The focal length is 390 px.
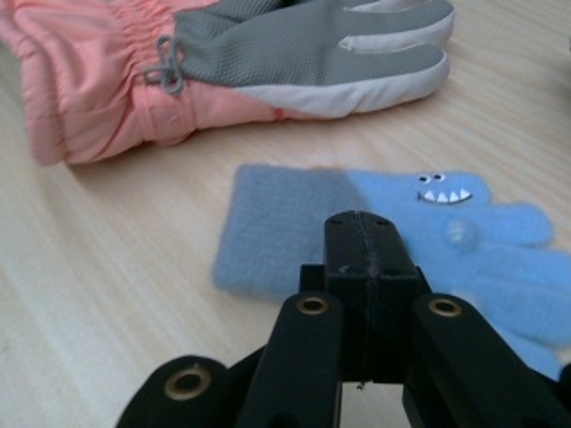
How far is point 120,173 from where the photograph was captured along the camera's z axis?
182mm

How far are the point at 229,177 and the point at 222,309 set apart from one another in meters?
0.060

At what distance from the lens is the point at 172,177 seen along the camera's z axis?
0.587 feet

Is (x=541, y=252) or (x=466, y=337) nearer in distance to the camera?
(x=466, y=337)

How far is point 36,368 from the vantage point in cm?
14.0

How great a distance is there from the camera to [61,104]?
141 millimetres

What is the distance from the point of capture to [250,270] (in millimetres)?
144

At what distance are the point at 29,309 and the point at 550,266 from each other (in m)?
0.195

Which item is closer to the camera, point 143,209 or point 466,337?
point 466,337

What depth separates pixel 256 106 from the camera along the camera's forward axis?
0.562ft

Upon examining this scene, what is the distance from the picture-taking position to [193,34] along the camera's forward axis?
17.0 cm

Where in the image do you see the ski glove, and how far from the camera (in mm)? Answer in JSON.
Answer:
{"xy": [234, 61], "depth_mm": 166}

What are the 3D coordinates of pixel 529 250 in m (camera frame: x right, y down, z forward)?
(0.092, 0.014, 0.139)

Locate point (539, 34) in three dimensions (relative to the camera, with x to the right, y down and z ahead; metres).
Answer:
(0.151, -0.107, 0.218)

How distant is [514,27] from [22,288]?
11.24 inches

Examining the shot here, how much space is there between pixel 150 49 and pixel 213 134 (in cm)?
4.5

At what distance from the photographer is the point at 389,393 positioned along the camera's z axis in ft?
0.390

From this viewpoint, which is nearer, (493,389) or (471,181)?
(493,389)
